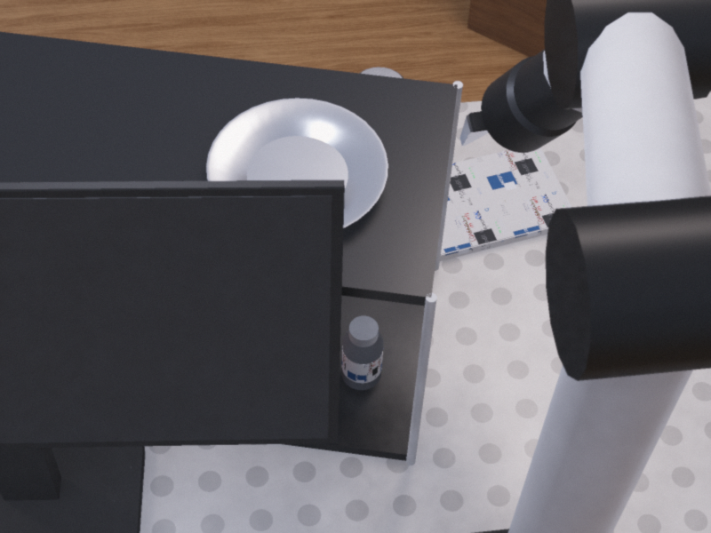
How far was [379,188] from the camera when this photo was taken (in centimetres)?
118.5

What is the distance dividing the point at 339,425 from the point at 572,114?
0.446 meters

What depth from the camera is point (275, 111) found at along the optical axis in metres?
1.239

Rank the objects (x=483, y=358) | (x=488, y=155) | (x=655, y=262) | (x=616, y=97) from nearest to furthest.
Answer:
(x=655, y=262)
(x=616, y=97)
(x=483, y=358)
(x=488, y=155)

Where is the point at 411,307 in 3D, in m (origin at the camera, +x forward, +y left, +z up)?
(1.481, -0.062, -0.046)

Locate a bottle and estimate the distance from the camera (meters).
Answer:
(362, 354), 1.364 meters

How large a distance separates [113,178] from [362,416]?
1.250 ft

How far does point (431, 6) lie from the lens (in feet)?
9.656

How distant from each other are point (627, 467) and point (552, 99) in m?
0.343

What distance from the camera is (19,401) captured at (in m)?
1.158

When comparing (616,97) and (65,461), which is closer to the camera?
(616,97)

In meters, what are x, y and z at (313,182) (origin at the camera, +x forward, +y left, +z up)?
(0.933, 0.030, 0.059)

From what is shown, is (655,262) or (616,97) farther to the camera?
(616,97)

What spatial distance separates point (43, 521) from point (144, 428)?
0.202 m

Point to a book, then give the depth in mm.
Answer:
(499, 202), 1573 mm

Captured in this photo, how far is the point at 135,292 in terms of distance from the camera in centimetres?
102.8

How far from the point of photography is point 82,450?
137.2 cm

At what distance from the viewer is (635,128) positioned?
86.6cm

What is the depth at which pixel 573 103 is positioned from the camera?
103.1cm
